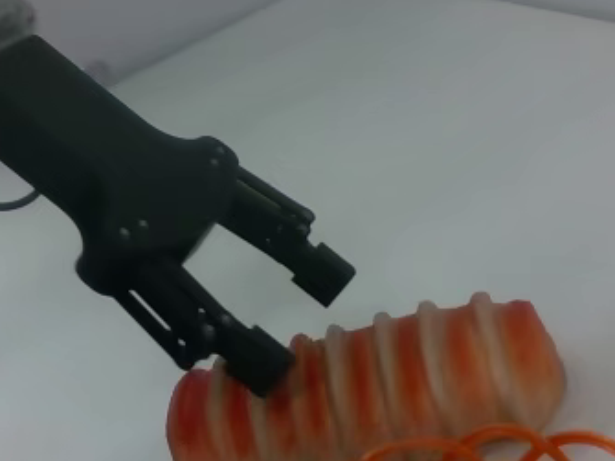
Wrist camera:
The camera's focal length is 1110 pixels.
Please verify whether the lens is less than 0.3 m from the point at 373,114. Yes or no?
no
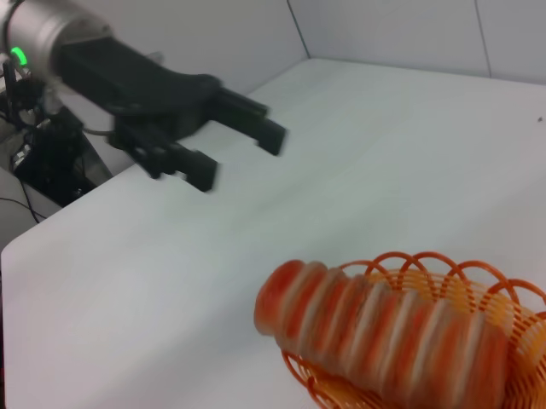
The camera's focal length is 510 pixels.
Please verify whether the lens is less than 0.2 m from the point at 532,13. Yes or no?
no
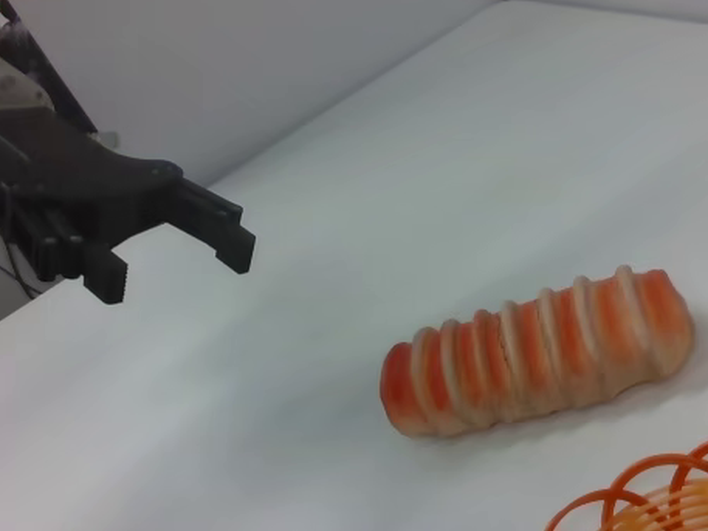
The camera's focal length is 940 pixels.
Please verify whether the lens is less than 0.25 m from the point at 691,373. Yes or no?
no
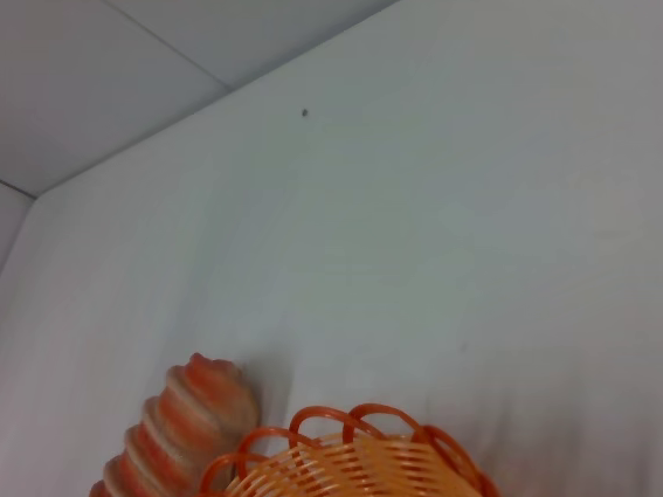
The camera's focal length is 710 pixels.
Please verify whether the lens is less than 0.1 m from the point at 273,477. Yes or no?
no
